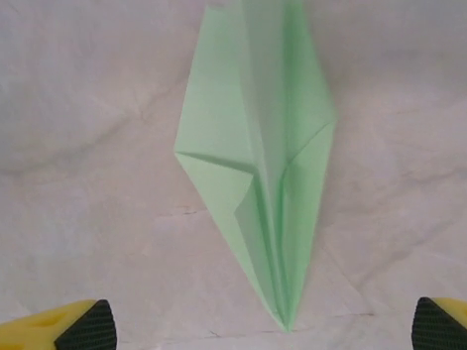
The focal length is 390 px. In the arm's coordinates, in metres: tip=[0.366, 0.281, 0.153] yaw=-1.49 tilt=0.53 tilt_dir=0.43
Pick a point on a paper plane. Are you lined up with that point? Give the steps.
Paper plane: pixel (261, 171)
Spot straight below the gripper: (309, 237)
Offset right in the picture ~ -0.030 m
Offset up in the picture ~ 0.042 m
Picture right, in the arm's axes = (cos(yaw), sin(yaw)) = (cos(-1.49), sin(-1.49)) = (0.081, -0.997)
Picture up, in the arm's axes = (-sin(yaw), cos(yaw)) = (0.997, 0.081)
Move = offset right * picture right + offset up * picture up = -0.030 * (0.081, -0.997) + 0.042 * (0.997, 0.081) = (0.039, 0.033) m
New position = tip + move = (0.366, 0.281) + (0.039, 0.033) = (0.405, 0.314) m
Distance to move = sqrt(0.039**2 + 0.033**2) = 0.051 m
Lined up (within 0.02 m)? 0.051 >= 0.02, so no
